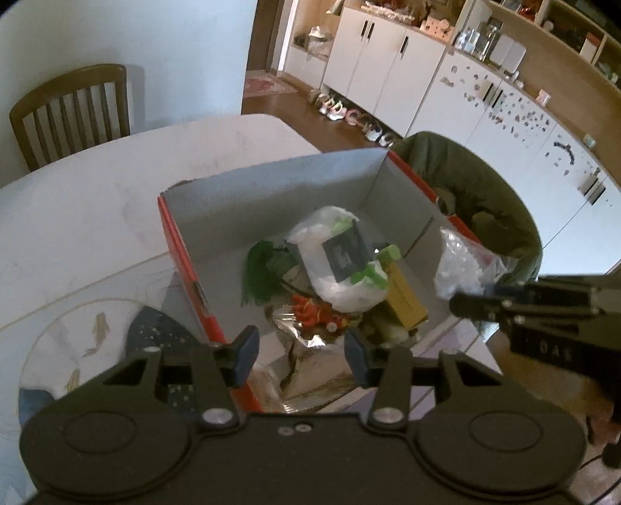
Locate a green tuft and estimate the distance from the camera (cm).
(258, 278), 30.0cm
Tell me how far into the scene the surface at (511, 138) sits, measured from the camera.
124.0cm.
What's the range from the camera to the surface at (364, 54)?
174.8cm.
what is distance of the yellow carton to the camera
28.6cm.
